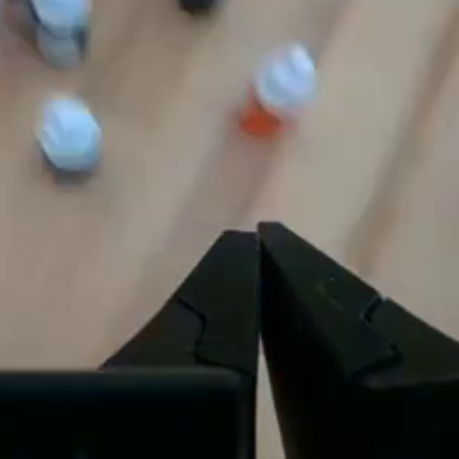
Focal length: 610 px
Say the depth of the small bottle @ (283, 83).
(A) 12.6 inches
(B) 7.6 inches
B

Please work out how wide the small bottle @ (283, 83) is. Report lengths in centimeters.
1.9 centimeters.

